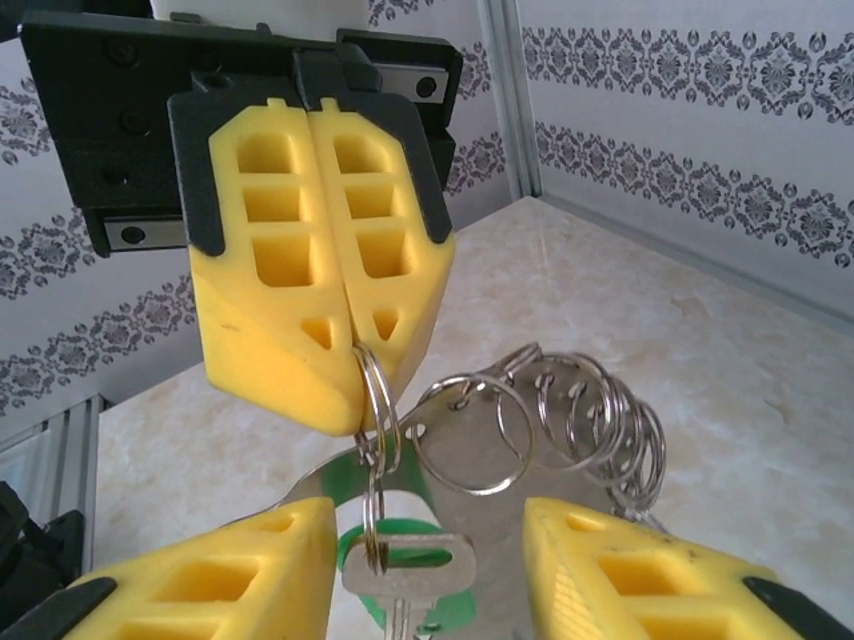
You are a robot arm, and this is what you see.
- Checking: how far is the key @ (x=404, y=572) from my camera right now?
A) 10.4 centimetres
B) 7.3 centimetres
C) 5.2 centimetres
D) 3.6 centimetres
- A
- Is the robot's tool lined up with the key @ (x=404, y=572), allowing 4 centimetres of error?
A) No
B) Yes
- B
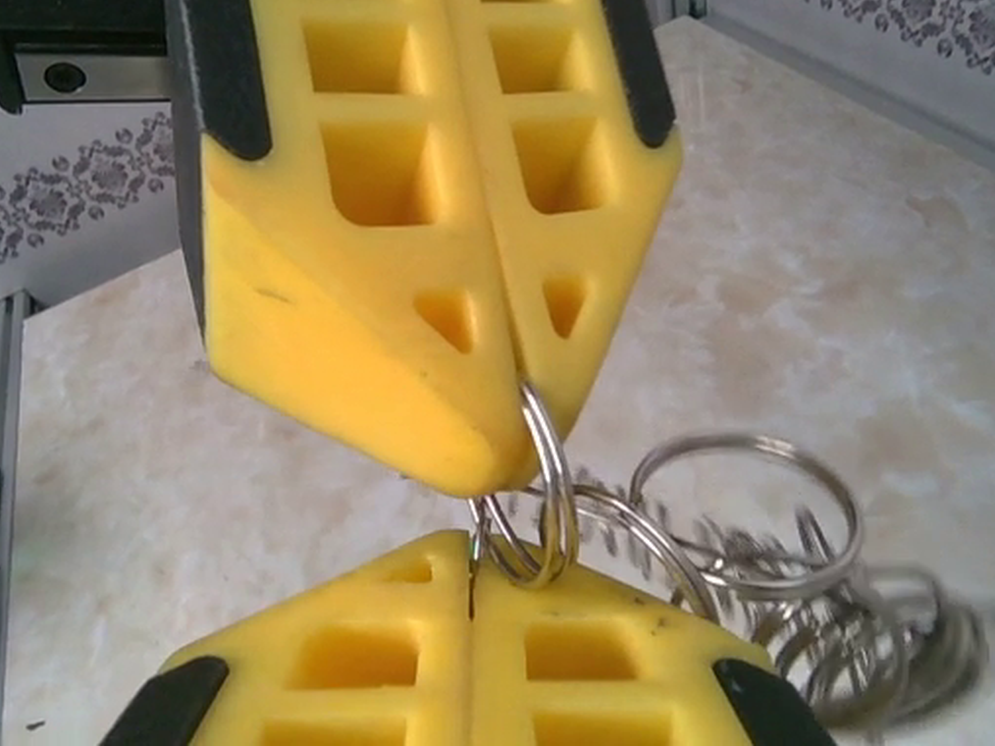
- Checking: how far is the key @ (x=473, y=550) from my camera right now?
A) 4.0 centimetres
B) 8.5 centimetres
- B
